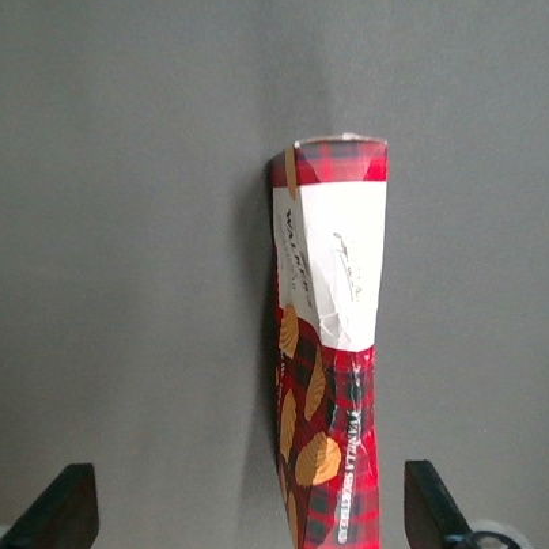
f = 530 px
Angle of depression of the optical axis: 82 degrees
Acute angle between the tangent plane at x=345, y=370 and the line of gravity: 53 degrees
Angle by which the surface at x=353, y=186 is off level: 5 degrees
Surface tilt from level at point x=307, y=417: 84 degrees
